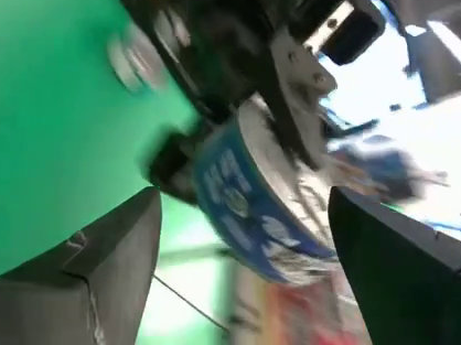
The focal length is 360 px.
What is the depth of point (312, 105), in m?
0.19
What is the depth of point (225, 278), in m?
0.57
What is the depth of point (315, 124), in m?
0.18
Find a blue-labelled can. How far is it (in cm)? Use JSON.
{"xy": [261, 194], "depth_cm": 13.2}
